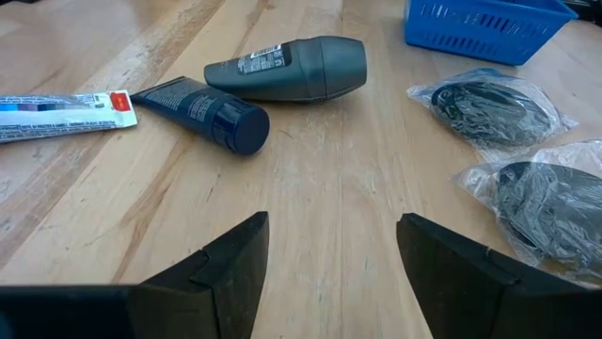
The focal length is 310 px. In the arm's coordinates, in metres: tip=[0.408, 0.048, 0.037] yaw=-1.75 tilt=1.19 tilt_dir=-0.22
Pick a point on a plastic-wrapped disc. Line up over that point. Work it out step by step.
Plastic-wrapped disc: at (485, 109)
Where the gripper would land: (318, 278)
Gap right in the picture ≈ 0.130 m
Gap up in the picture ≈ 0.135 m
Picture right, in the arm's axes = (cos(yaw), sin(yaw)) = (cos(-1.75), sin(-1.75)) = (-0.178, -0.984)
Picture up, in the arm's axes = (-sin(yaw), cos(yaw)) = (0.984, -0.178)
Move = gap right × picture right + gap up × picture up = 0.130 × (-0.178, -0.984) + 0.135 × (0.984, -0.178) = (0.110, -0.152) m
Target = tip + move = (0.408, 0.048) + (0.110, -0.152) = (0.518, -0.104) m
Distance to move = √(0.110² + (-0.152)²) = 0.188 m
Lined up before the move (within 0.02 m)? 0.188 ≥ 0.02, so no
